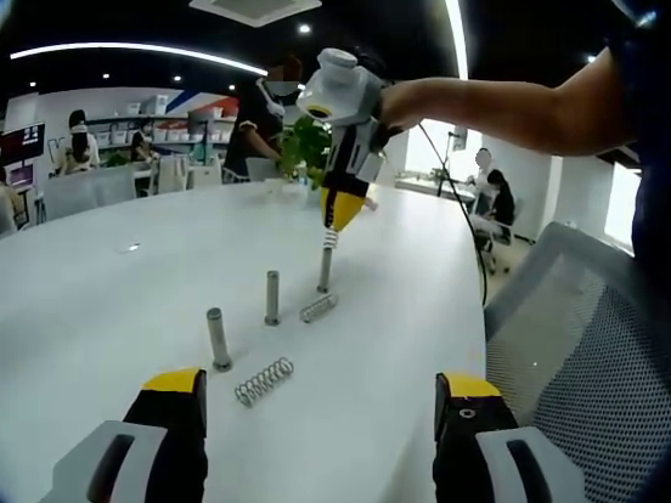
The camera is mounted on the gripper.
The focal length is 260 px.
**Question:** What's the distance to pixel 295,436 from the camera position in centimeters?
**Answer:** Around 13.9cm.

**Question:** Are the camera and pixel 130,399 separated by more than 8cm?
**Answer:** Yes.

**Question:** what is distance of pixel 244,333 to the camera
Measure in centimeters.
**Answer:** Around 23.5cm.

**Question:** What's the distance from my viewpoint to pixel 418,256 in centimeters?
**Answer:** Around 50.1cm.

**Question:** What's the z-distance of pixel 399,441 from the camera in centimeters?
**Answer:** Around 14.0cm.

**Question:** depth of pixel 483,414
Measure in centimeters.
**Answer:** Around 6.6cm.

**Question:** Need depth of pixel 332,298 from the camera. Measure in centimeters.
**Answer:** Around 30.8cm.

